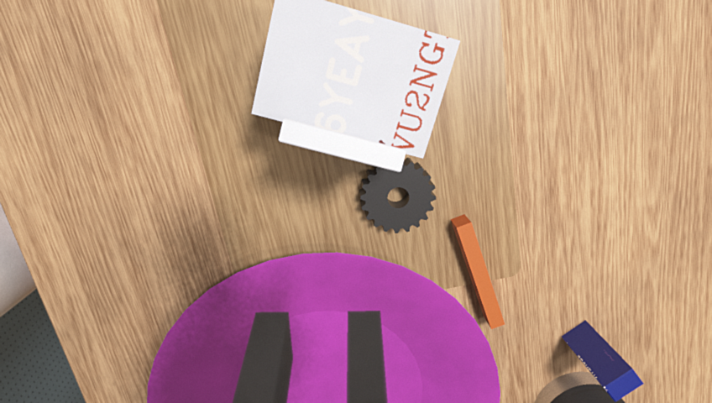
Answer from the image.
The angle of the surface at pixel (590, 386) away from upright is 1 degree.
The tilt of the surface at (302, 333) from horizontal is 0 degrees.
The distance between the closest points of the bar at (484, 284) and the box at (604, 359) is 0.058 m.
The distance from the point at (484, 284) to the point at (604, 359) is 0.095 m.
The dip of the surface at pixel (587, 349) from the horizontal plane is 90 degrees.
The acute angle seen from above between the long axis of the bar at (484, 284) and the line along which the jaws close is 69 degrees.
